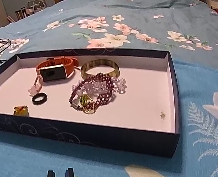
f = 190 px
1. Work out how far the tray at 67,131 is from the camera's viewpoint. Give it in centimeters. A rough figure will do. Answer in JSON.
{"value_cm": 18}
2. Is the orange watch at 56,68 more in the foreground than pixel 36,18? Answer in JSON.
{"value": true}
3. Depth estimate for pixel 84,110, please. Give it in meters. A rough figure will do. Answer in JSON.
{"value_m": 0.23}
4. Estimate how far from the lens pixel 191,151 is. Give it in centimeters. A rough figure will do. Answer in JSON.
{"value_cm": 17}
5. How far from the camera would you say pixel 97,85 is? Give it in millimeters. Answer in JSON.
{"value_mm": 257}
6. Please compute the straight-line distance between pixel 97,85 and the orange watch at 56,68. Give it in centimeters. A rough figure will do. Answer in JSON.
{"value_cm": 8}
